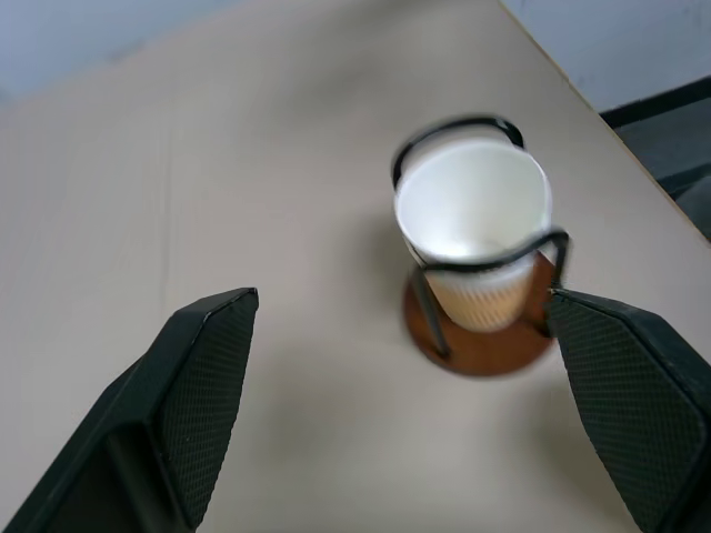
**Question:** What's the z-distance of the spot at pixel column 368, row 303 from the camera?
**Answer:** 32.6 centimeters

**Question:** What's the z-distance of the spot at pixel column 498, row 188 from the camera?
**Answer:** 22.9 centimeters

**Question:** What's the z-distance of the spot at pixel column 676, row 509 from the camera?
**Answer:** 6.3 centimeters

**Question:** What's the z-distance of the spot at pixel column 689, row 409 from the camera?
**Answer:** 6.0 centimeters

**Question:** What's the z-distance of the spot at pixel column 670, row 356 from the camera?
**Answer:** 6.6 centimeters

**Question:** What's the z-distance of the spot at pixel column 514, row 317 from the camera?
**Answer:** 28.7 centimeters

